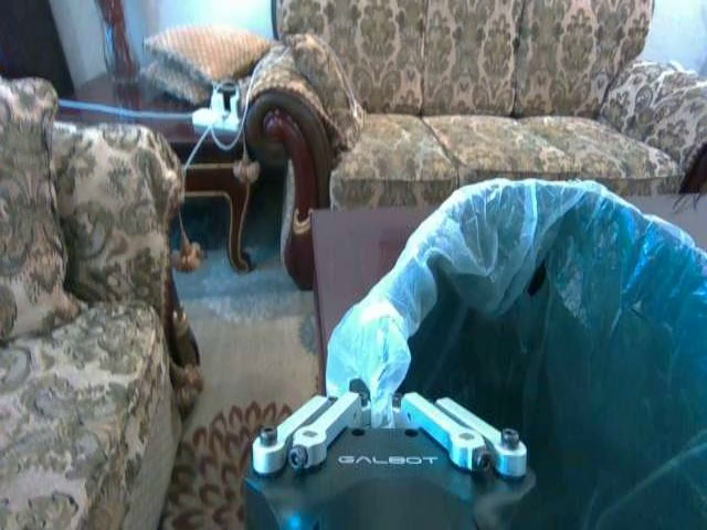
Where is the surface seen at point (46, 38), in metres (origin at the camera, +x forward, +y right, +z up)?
(1.778, -1.555, 0.849)

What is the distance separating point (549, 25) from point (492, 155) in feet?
2.724

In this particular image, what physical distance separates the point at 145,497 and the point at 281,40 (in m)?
1.550

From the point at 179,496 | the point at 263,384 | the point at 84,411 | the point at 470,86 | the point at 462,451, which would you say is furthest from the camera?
the point at 470,86

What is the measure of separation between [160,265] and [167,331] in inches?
5.86

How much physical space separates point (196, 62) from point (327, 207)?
2.394ft

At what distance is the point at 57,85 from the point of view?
1.842 metres

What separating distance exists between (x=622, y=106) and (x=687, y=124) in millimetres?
354

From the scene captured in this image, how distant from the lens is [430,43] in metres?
1.829

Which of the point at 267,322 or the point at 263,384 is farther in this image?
the point at 267,322

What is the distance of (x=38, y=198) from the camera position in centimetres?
72.6

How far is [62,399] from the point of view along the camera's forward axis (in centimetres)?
62.5

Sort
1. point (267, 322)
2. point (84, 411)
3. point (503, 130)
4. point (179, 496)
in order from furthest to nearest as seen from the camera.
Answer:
point (503, 130)
point (267, 322)
point (179, 496)
point (84, 411)

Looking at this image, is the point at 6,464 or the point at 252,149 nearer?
the point at 6,464

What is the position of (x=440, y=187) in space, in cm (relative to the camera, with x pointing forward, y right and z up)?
(144.3, 32.7, 23.8)

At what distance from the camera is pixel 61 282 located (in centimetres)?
74.3

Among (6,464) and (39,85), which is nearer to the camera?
(6,464)

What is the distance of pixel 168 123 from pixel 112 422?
108.6 centimetres

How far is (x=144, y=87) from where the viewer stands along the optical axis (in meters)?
1.717

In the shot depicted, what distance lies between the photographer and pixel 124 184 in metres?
0.819

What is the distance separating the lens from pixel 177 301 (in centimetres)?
103.3

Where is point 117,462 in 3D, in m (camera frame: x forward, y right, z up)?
(0.600, -0.410, -0.250)

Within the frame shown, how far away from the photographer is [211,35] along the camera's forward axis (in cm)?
163.0
